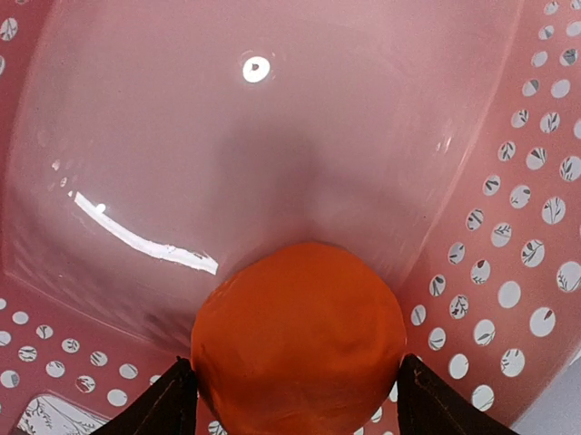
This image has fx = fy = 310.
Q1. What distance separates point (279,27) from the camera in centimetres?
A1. 9.7 cm

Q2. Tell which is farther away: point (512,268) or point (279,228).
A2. Point (279,228)

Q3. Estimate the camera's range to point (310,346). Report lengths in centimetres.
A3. 8.3 cm

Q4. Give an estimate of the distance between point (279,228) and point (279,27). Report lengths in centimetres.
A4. 7.6 cm

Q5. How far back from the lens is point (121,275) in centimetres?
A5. 11.8 cm

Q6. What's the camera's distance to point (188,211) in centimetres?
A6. 11.3 cm

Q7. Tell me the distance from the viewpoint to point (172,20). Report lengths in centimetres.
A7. 9.2 cm

